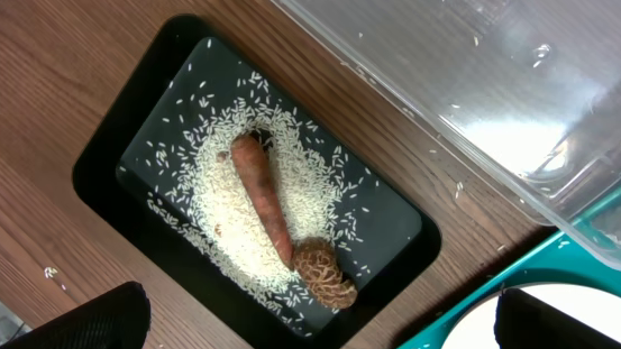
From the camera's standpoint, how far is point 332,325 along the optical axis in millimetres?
337

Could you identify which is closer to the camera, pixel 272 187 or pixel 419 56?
pixel 419 56

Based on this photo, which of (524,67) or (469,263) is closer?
(524,67)

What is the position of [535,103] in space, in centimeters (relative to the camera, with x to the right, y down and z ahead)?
(17.1, -5.4, 27.0)

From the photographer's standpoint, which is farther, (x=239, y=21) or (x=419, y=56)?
(x=239, y=21)

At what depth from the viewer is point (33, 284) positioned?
399 millimetres

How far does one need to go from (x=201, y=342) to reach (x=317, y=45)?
309 millimetres

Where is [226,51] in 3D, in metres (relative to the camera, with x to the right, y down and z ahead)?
(-0.070, -0.103, 0.306)

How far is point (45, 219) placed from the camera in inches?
14.86

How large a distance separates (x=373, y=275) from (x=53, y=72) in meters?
0.346

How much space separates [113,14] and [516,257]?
0.402 metres

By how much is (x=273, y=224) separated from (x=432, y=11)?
210 mm

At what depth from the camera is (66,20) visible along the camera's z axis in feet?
1.079

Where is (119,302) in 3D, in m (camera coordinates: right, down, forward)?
(-0.043, 0.029, 0.084)

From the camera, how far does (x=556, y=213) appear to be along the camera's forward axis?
27.8 cm

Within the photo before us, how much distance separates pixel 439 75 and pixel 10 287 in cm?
48.9

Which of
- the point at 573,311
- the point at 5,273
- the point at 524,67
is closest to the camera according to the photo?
the point at 524,67

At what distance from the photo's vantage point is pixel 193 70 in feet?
1.032

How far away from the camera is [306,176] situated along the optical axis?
0.315 metres

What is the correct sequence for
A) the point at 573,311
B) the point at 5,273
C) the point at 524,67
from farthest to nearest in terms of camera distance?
the point at 5,273
the point at 573,311
the point at 524,67

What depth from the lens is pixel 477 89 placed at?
0.276m

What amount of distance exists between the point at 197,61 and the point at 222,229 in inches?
5.90

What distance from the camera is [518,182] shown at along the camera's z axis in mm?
283
